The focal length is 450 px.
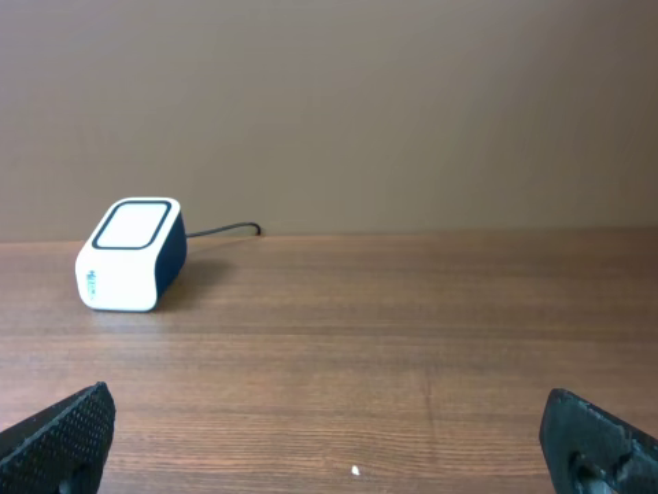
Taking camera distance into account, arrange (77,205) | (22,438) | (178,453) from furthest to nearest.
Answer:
1. (77,205)
2. (178,453)
3. (22,438)

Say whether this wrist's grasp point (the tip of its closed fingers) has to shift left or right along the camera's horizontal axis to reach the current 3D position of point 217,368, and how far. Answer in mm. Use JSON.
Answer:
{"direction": "left", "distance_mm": 97}

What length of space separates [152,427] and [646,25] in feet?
2.164

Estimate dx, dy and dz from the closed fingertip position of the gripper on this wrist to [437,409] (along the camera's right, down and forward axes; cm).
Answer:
(8.3, 8.8, 24.1)

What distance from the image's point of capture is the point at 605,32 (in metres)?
0.514

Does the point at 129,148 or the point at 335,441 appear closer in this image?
the point at 335,441

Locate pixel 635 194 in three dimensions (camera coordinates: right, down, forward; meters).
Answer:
(0.417, -0.072, 0.601)

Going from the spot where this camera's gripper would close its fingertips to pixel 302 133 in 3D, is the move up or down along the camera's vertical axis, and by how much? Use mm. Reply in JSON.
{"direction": "up", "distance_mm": 181}

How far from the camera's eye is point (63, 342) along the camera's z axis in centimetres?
42.9

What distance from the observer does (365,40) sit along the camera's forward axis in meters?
0.524

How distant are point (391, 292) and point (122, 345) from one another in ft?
0.908

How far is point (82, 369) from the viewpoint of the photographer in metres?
0.392

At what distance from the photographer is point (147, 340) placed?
426 mm

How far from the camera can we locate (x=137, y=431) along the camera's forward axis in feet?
1.073

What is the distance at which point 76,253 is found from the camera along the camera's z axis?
2.004ft

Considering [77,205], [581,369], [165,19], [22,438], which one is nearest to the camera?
[22,438]

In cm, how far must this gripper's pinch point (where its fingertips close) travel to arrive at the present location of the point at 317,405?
26.5

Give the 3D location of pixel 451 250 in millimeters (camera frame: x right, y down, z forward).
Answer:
(158, 4, 574)

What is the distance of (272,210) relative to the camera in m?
0.627

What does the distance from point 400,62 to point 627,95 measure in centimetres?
28.4

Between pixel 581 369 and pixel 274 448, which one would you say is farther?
pixel 581 369

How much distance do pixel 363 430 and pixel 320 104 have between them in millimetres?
394

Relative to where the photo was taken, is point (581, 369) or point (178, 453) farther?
point (581, 369)

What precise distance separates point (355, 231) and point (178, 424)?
0.376 metres

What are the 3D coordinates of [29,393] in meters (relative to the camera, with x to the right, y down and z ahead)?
(-0.250, 0.122, 0.368)

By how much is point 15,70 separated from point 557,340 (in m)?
0.690

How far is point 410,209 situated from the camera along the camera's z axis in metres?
0.621
